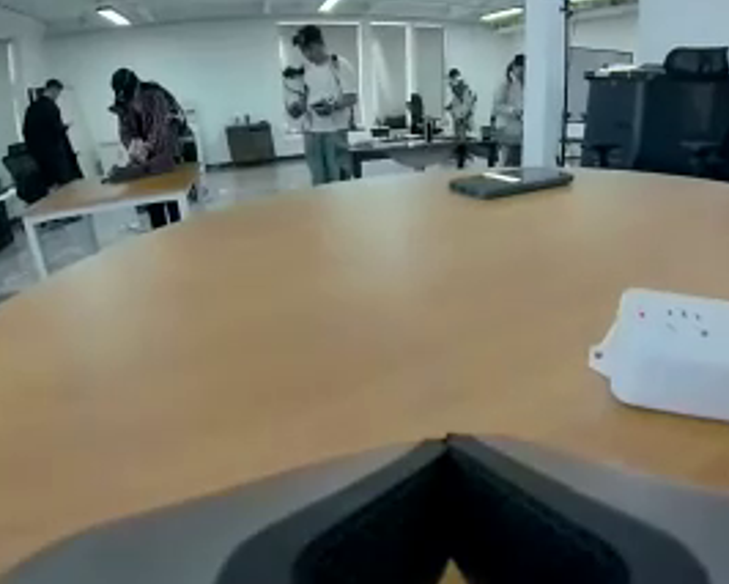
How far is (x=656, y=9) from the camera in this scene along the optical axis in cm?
218.0

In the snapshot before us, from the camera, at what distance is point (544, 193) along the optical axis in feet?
1.51

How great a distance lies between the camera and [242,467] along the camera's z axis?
14.8 centimetres

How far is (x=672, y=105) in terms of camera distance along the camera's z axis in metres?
1.63

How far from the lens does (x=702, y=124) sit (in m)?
1.50

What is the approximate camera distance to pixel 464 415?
0.516 ft

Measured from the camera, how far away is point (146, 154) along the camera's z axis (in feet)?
8.87

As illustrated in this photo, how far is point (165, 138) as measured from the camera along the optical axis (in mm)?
2741

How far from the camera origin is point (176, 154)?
2879 millimetres
